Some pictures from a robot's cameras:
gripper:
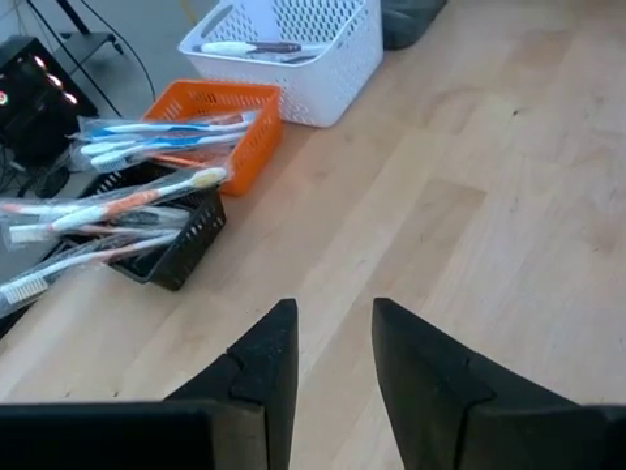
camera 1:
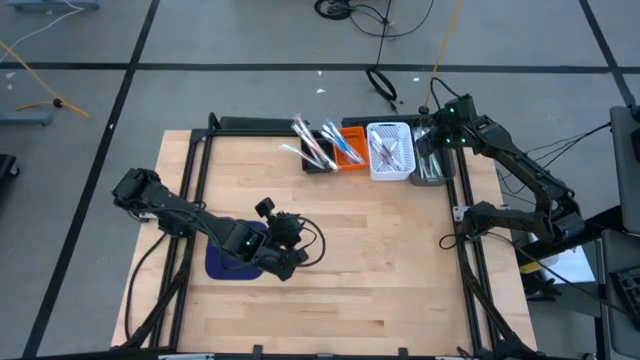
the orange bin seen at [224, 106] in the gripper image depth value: 48 centimeters
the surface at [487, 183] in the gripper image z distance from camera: 35 centimeters
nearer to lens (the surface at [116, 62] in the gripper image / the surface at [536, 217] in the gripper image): the surface at [536, 217] in the gripper image
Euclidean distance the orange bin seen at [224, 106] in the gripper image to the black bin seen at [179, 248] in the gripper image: 20 centimeters
